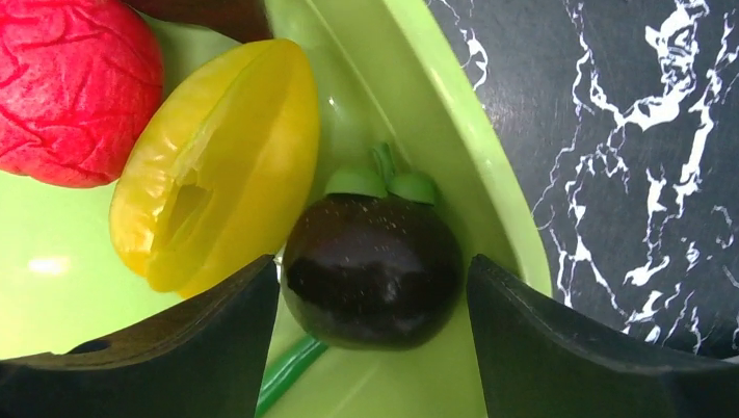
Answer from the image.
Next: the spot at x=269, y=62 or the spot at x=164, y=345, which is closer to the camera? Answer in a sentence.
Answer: The spot at x=164, y=345 sits closer.
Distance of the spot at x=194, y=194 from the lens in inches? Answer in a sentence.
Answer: I'd estimate 5.5 inches.
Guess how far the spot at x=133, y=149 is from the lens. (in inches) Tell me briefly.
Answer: About 5.5 inches from the camera.
